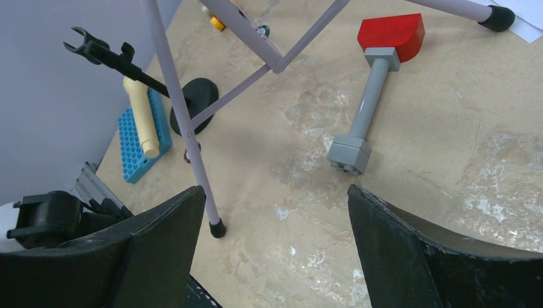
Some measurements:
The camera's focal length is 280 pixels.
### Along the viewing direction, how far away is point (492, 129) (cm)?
Relative to the camera, point (492, 129) sits at a depth of 24.4 cm.

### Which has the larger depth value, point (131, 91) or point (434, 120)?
Comparing point (434, 120) and point (131, 91), the more distant object is point (131, 91).

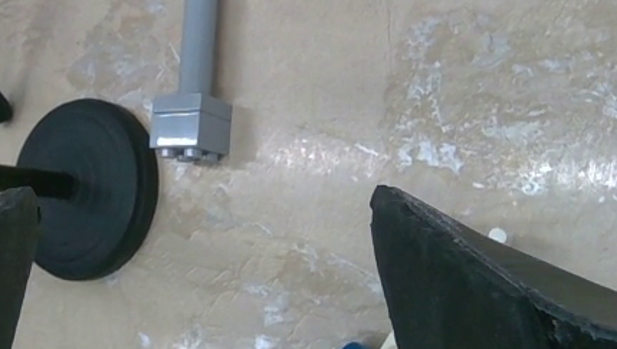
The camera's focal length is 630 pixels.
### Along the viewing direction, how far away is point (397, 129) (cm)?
Relative to the camera, point (397, 129) sits at a depth of 30.9 cm.

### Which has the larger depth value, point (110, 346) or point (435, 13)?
Comparing point (435, 13) and point (110, 346), the more distant object is point (110, 346).

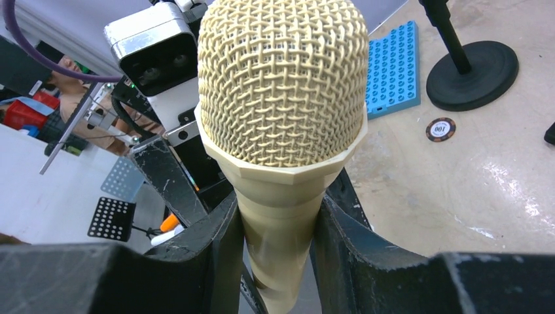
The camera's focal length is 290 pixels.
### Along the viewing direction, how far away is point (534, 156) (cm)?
Relative to the camera, point (534, 156) sits at a depth of 31.6 cm.

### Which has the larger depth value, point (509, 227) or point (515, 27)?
Comparing point (515, 27) and point (509, 227), the more distant object is point (515, 27).

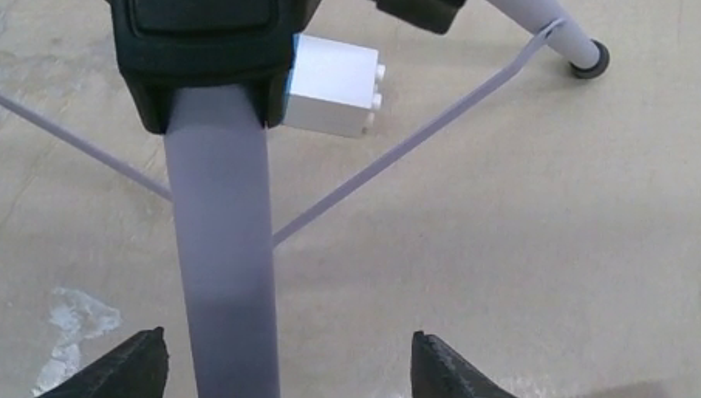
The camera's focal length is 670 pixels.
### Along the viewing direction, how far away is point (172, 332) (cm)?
Relative to the camera, point (172, 332) sits at a depth of 28.7 cm.

